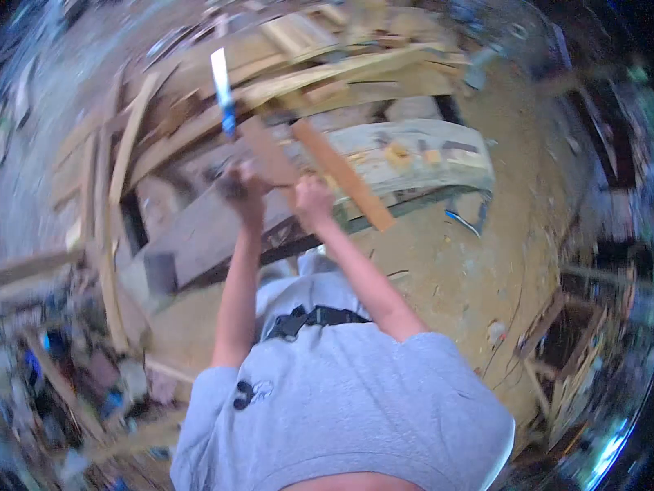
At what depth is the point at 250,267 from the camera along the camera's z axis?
359mm

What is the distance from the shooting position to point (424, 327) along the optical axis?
33.9 centimetres

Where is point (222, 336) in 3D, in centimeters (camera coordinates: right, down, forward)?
(-15.5, 13.5, 33.4)

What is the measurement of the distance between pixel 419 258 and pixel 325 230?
1092mm

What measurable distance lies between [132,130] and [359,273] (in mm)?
667

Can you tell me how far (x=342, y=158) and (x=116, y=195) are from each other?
0.588 m

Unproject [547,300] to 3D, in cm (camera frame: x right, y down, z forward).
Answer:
(214.5, 49.4, 168.0)

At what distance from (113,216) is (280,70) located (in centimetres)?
58.3

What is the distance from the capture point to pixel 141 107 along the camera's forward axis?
46.2 centimetres

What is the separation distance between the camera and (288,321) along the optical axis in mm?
357

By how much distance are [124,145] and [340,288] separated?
65.6cm

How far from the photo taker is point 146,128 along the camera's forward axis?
1.594 feet

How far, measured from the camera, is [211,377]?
0.874 ft

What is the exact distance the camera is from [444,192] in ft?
2.348

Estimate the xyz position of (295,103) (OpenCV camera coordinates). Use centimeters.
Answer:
(-7.9, -37.1, 57.6)

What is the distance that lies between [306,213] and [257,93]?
35.5 cm

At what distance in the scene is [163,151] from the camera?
51.2 cm

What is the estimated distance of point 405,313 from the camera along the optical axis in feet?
1.120
